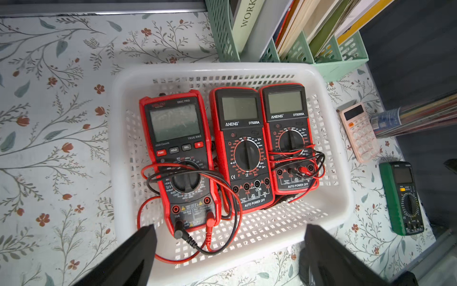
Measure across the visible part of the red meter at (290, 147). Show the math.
Real size ≈ 18.4 cm
Edge pixels: (281, 83), (297, 192)
Size in the image = √((297 − 281)² + (192 − 83)²) = 110 px
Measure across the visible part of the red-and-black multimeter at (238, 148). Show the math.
Real size ≈ 7.9 cm
Edge pixels: (217, 152), (264, 145)
Size in the image = √((264 − 217)² + (152 − 145)²) = 48 px
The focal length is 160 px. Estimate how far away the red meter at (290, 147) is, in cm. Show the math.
Distance from the camera = focal length × real size / size in the image = 160 × 18.4 / 110 = 26.8 cm
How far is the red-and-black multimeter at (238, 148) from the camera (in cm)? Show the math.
Distance from the camera = focal length × real size / size in the image = 160 × 7.9 / 48 = 26.3 cm
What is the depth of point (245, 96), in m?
0.261
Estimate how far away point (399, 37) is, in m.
0.468
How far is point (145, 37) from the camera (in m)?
0.333
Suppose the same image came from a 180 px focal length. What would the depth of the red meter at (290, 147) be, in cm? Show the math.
Distance from the camera = focal length × real size / size in the image = 180 × 18.4 / 110 = 30.1 cm
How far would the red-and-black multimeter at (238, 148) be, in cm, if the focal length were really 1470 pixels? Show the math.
Distance from the camera = focal length × real size / size in the image = 1470 × 7.9 / 48 = 241.9 cm
